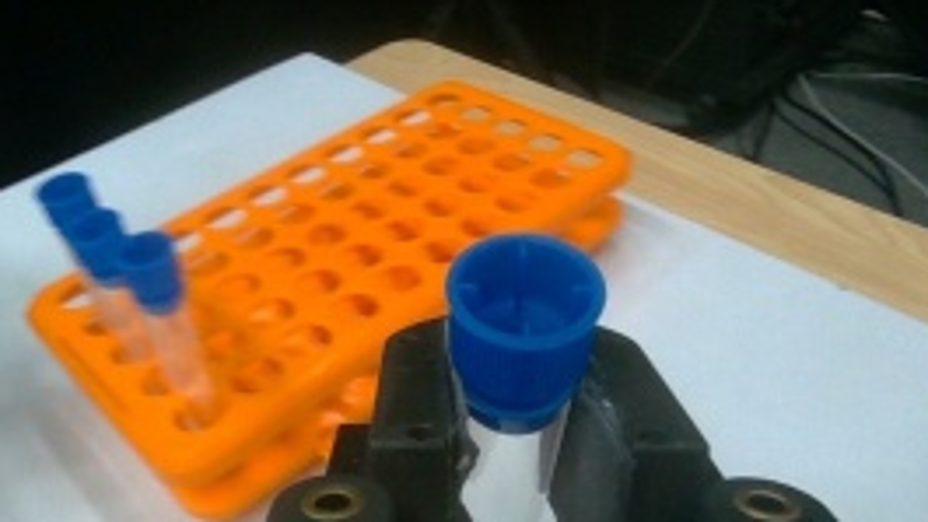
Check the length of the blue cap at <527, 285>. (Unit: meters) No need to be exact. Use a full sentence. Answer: Tip to tip, the blue cap at <527, 285> measures about 0.02 meters.
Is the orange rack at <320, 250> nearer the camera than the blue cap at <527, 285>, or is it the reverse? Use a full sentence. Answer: Depth-wise, of the orange rack at <320, 250> and the blue cap at <527, 285>, the nearer is the blue cap.
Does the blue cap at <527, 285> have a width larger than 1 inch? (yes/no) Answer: No.
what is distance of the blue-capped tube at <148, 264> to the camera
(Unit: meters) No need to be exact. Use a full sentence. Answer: The z-distance from the camera to the blue-capped tube at <148, 264> is 0.20 meters.
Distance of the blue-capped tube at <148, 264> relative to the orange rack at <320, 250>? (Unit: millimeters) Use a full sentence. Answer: From the orange rack at <320, 250> to the blue-capped tube at <148, 264> it is 114 millimeters.
